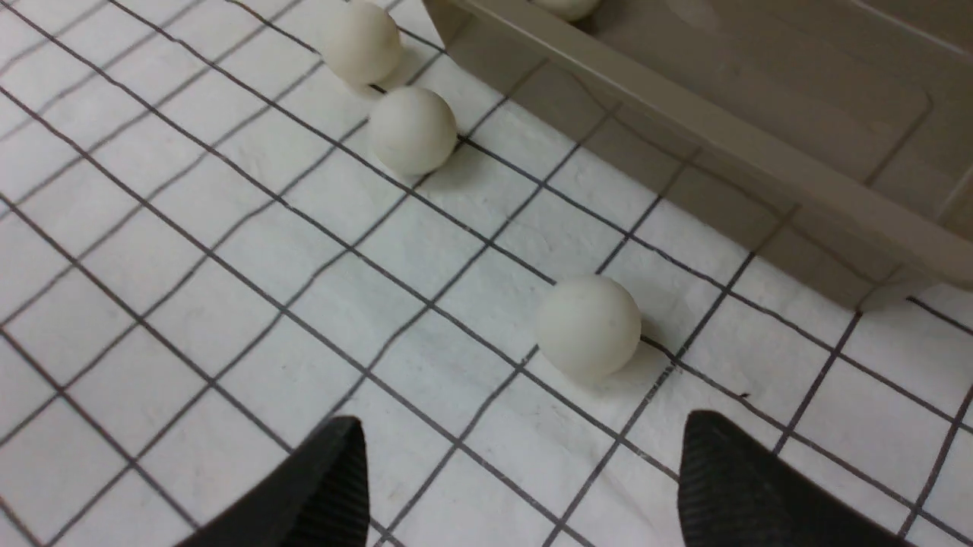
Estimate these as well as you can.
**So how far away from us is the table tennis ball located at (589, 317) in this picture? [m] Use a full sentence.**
The table tennis ball located at (589, 317) has a depth from the camera of 0.249 metres.

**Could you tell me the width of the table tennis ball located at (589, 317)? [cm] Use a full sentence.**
The span of the table tennis ball located at (589, 317) from edge to edge is 3.9 centimetres.

